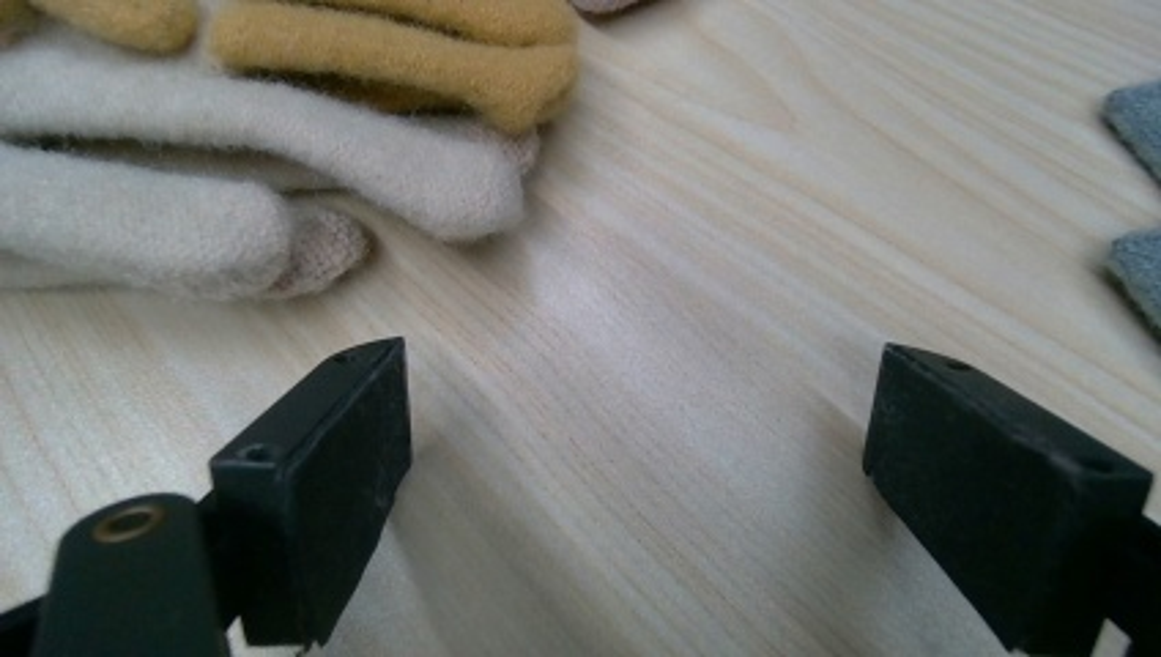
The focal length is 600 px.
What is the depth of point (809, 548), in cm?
9.6
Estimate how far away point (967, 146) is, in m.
0.14
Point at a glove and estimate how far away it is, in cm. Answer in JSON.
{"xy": [409, 56], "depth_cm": 10.9}
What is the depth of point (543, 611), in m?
0.09
